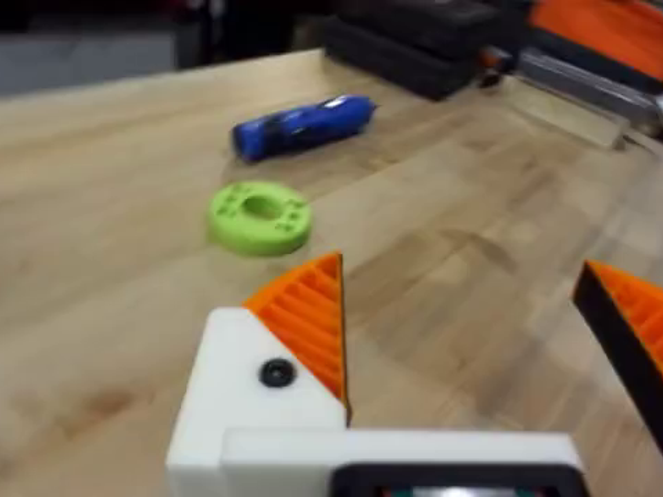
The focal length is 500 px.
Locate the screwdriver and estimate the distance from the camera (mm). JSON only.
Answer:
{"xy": [303, 126], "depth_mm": 562}

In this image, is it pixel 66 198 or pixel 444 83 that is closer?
pixel 66 198

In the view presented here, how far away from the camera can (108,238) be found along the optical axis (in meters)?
0.409

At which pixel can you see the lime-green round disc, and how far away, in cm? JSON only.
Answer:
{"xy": [260, 218], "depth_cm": 46.7}

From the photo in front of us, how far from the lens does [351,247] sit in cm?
46.1

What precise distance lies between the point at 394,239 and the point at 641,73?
0.542m

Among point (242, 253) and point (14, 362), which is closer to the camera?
point (14, 362)

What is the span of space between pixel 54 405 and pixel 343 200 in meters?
0.319

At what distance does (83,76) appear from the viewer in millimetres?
1451

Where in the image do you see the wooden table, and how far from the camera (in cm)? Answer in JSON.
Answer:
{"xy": [57, 276], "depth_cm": 36.7}

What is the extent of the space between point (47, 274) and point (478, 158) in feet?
1.692

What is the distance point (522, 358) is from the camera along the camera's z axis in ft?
1.299

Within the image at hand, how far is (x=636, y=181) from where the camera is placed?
70.9 cm

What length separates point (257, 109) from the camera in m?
0.650

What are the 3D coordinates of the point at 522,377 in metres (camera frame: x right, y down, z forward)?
(0.146, 0.099, 0.380)

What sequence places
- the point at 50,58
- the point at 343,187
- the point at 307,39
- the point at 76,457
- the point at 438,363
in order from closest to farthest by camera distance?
the point at 76,457
the point at 438,363
the point at 343,187
the point at 50,58
the point at 307,39

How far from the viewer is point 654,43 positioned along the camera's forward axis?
71.4cm

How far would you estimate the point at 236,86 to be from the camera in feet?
2.288

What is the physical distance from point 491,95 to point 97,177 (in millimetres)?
667

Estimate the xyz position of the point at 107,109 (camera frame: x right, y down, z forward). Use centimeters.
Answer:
(-25.3, -15.7, 57.6)
